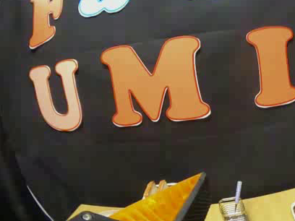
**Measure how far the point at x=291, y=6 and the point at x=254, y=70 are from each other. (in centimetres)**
about 28.6 centimetres

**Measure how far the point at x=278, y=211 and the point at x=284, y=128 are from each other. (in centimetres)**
about 32.4 centimetres

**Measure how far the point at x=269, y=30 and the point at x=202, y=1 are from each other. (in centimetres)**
about 24.7 centimetres

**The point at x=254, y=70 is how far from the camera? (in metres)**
about 0.657 metres

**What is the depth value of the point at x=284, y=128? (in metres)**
about 0.660 metres

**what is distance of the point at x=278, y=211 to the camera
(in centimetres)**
about 61.1 centimetres

